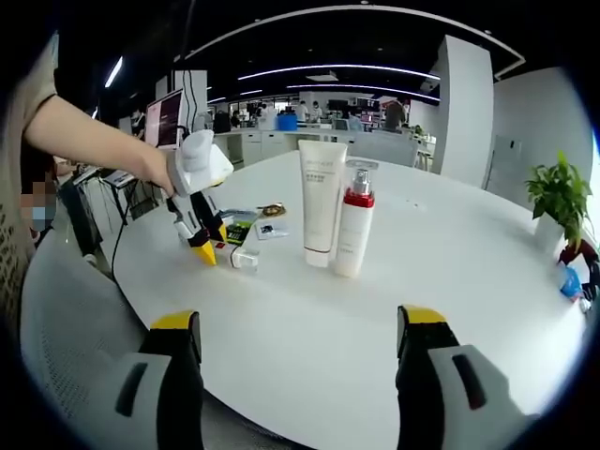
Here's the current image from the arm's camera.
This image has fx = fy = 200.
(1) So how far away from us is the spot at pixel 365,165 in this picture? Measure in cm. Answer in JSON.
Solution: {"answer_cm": 21.6}
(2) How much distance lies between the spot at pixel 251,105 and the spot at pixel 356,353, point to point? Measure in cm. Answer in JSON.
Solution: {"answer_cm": 549.8}
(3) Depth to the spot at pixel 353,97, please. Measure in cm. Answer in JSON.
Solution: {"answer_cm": 428.7}
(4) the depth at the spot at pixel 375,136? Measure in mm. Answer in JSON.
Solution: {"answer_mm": 1152}
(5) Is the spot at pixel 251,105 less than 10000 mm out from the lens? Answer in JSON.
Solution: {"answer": true}
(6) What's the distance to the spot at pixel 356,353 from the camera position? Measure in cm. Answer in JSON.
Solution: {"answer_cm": 17.7}
